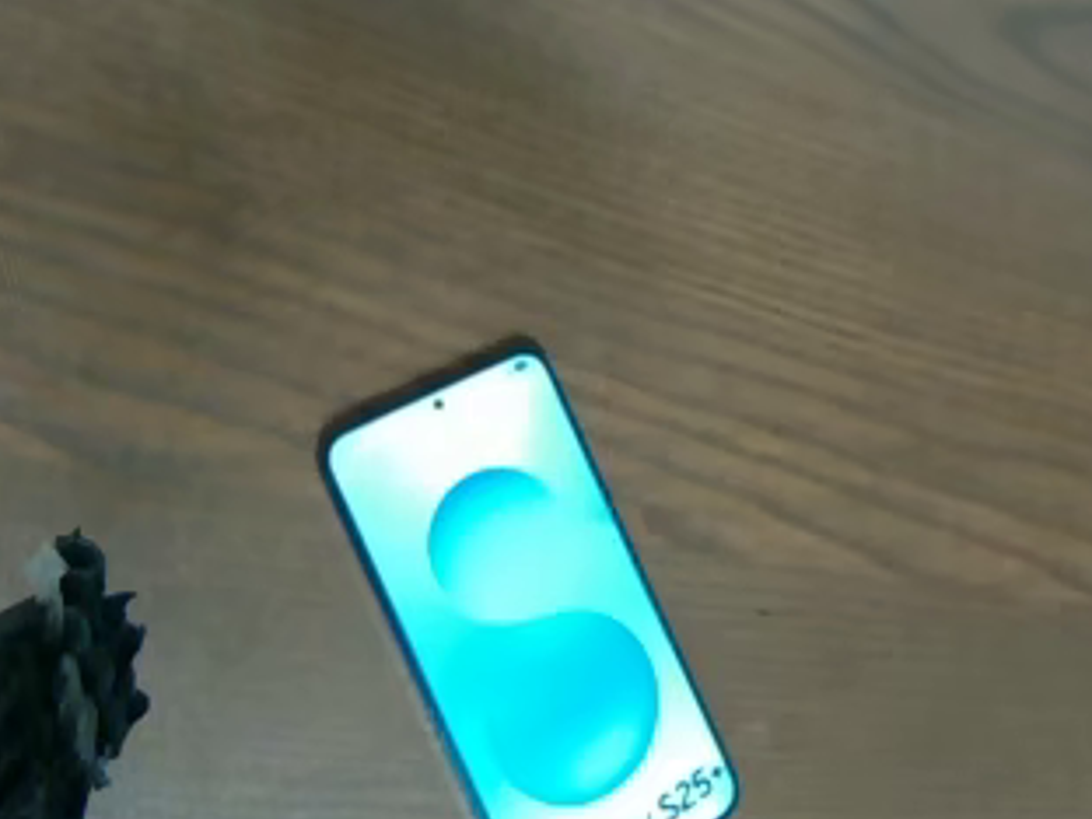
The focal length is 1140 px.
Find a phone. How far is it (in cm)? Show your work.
Location: (453, 460)
Edge pixels: (419, 681), (646, 579)
Size in pixels = sqrt((646 - 419)^2 + (681 - 579)^2) = 249 px
Actual size ≈ 7.3 cm
Distance from the camera = focal length * actual size / size in pixels = 1140 * 7.3 / 249 = 33.4 cm
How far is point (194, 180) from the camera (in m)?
0.322
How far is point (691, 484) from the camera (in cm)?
37.8
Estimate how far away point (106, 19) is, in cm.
32.1
